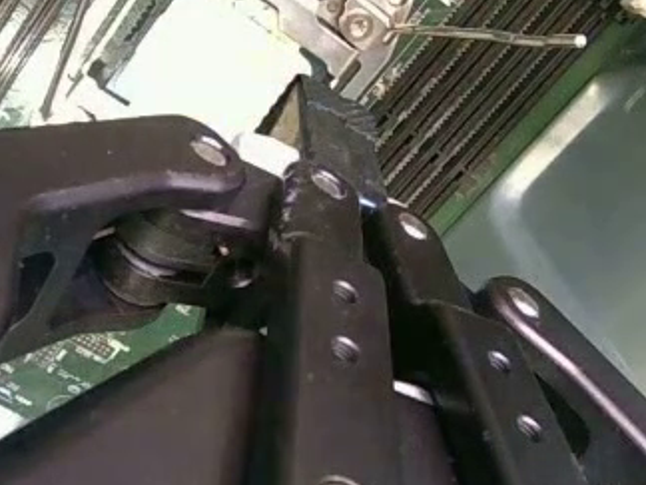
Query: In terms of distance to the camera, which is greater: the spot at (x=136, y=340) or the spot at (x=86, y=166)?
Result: the spot at (x=136, y=340)
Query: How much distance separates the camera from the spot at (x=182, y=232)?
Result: 4.4 inches
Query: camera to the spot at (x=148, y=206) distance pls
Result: 4.1 inches
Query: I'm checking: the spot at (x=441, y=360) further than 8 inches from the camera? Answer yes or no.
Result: no
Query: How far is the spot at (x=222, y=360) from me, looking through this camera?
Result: 3.4 inches
